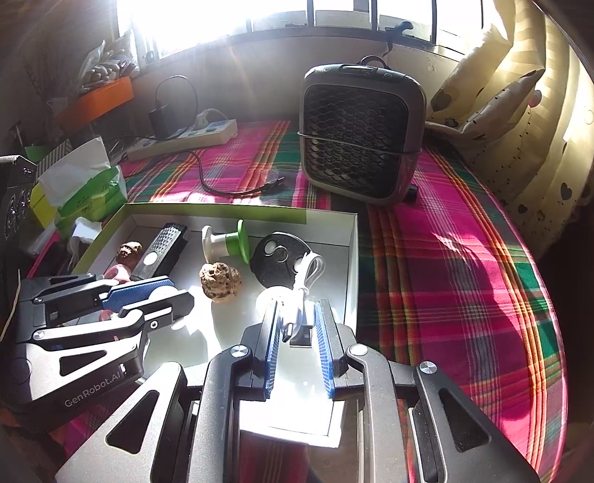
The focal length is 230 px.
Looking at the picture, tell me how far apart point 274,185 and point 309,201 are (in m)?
0.050

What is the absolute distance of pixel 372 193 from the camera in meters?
0.197

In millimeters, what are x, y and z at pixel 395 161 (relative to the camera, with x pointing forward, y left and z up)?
(167, -84, 73)

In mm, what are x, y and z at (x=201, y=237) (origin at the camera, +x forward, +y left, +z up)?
(199, 86, 11)

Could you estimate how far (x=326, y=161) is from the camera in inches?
7.92

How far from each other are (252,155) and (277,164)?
5.3 centimetres

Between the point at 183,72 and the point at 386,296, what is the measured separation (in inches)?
24.89

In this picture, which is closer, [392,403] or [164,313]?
[392,403]

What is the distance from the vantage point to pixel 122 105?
0.398 m

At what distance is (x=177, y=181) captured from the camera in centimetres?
28.1

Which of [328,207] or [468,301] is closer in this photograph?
[468,301]

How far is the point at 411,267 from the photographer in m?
0.168

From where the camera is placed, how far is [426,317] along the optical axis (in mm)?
138

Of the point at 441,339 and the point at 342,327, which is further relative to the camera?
the point at 441,339

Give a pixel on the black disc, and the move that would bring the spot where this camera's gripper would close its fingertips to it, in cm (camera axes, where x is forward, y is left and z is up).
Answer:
[277,256], offset (2.7, 1.3, 3.1)

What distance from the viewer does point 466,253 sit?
17.2cm

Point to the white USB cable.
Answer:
(305, 294)

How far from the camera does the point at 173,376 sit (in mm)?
61

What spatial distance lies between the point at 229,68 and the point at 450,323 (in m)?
0.598
